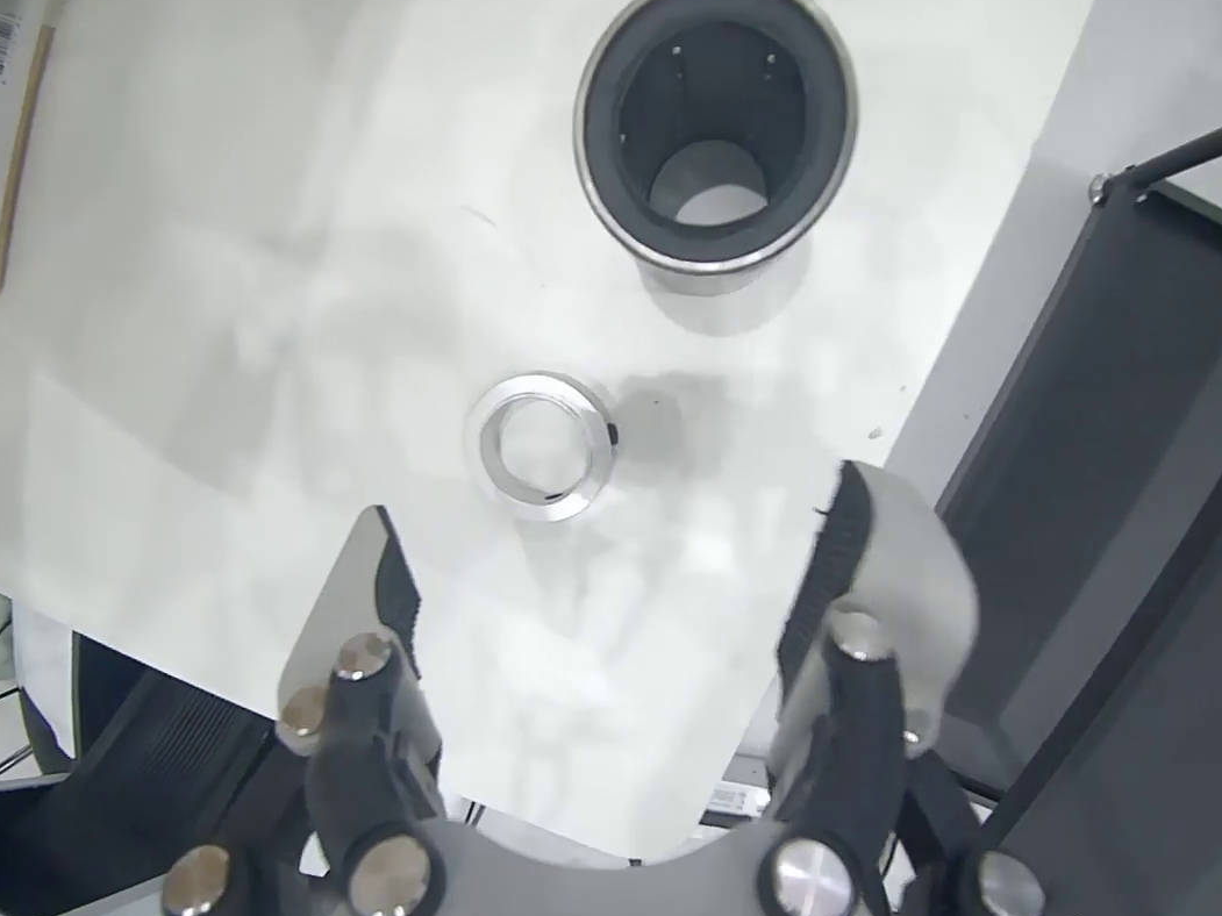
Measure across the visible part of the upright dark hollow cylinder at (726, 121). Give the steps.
True size ~ 4.9 cm
Edge pixels: (581, 115), (856, 128)
Size in pixels = sqrt((856 - 581)**2 + (128 - 115)**2) = 275 px
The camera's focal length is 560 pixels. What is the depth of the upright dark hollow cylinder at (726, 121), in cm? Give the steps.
Distance = focal length * true size / size in pixels = 560 * 4.9 / 275 = 10.0 cm
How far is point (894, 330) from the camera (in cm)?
16.2
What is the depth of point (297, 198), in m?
0.179
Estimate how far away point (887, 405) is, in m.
0.168
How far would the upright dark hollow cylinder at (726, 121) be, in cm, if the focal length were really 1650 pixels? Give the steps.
Distance = focal length * true size / size in pixels = 1650 * 4.9 / 275 = 29.4 cm
